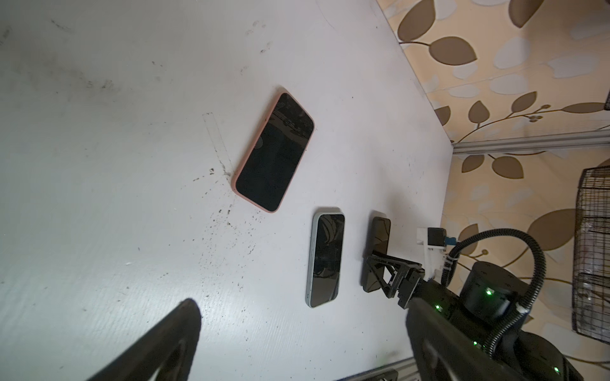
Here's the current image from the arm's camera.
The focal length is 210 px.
[request] In this photo, which edge of the pink phone seen at (274, 153) faces toward the black phone seen at (380, 230): right or left?
[reply] Right
[request] If the image is revealed gradually from the bottom up, which of the grey phone seen at (324, 261) or the pink phone seen at (274, 153) appears last?
[reply] The pink phone
[request] To shift a digital zoom from framing the black phone seen at (380, 230) to framing the pink phone seen at (274, 153), which horizontal direction must the view pan in the image, left or right?
[reply] Left
